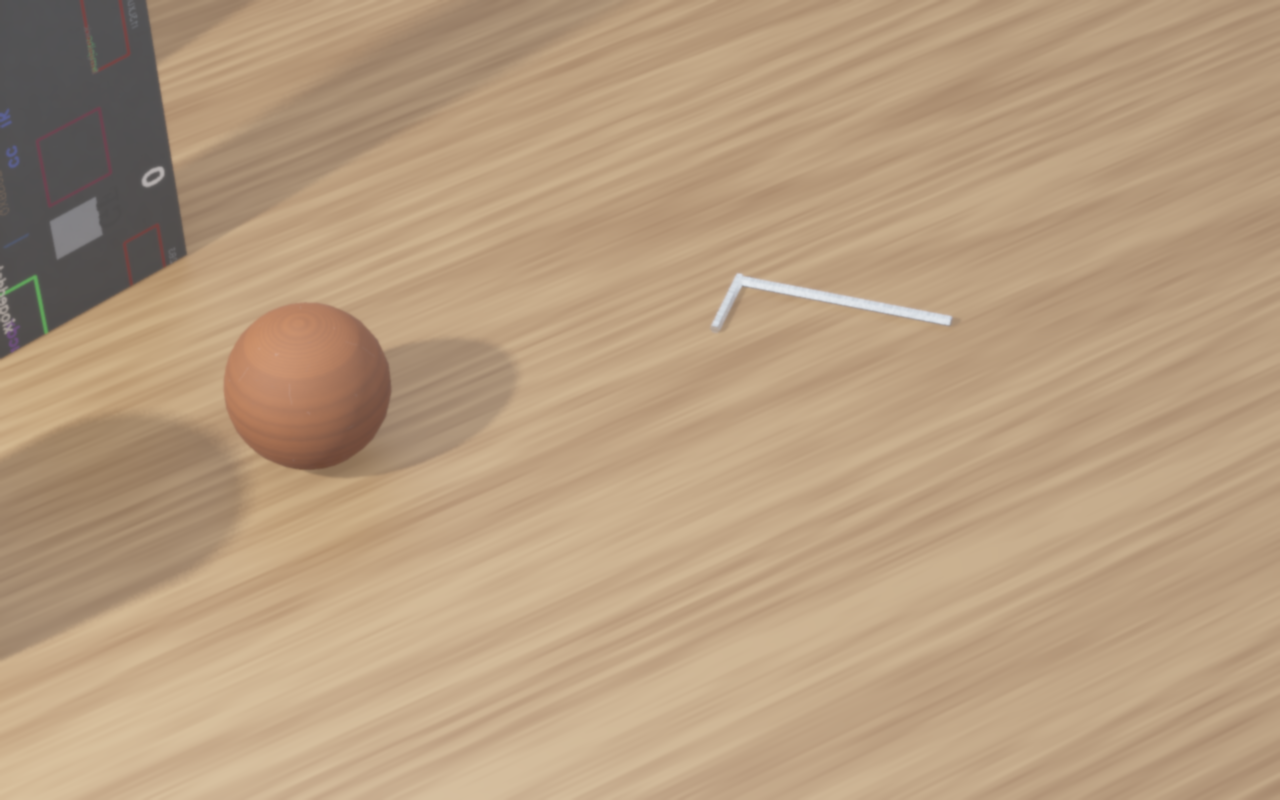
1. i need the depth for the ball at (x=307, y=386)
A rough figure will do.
119 cm
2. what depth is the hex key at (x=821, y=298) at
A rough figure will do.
128 cm
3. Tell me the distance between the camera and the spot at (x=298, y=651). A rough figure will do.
117 cm
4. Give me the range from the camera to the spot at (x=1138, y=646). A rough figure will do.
116 cm
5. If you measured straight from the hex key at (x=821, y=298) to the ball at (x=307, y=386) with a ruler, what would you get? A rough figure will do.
20 cm
